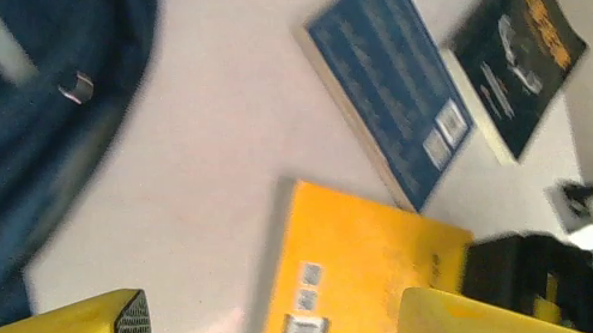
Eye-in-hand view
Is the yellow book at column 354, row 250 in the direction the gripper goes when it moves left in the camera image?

No

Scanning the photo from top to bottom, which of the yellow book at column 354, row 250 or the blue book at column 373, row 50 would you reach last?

The yellow book

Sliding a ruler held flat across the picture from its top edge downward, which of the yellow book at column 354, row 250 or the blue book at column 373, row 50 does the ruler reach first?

The blue book

